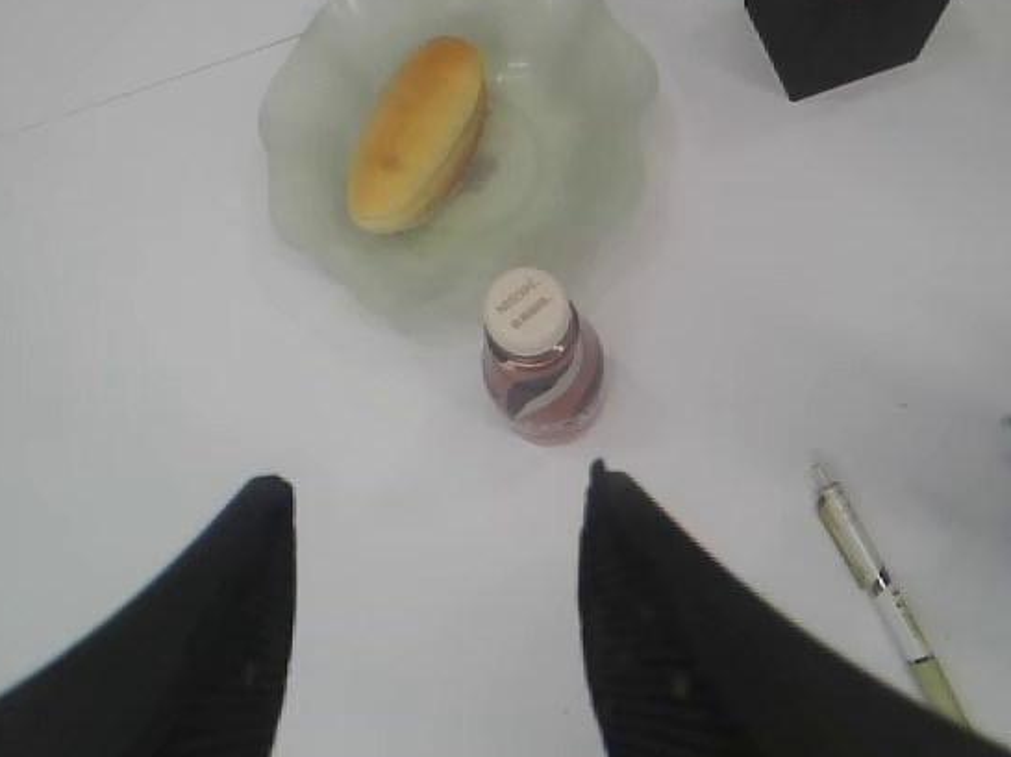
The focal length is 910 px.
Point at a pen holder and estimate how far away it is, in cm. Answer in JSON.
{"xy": [832, 32], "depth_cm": 45.5}
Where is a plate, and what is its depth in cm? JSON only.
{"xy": [569, 74], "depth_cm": 52.4}
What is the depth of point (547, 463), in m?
0.483
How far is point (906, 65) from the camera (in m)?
0.508
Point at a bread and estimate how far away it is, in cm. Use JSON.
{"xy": [421, 136], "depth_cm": 48.3}
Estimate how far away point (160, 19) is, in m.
0.621
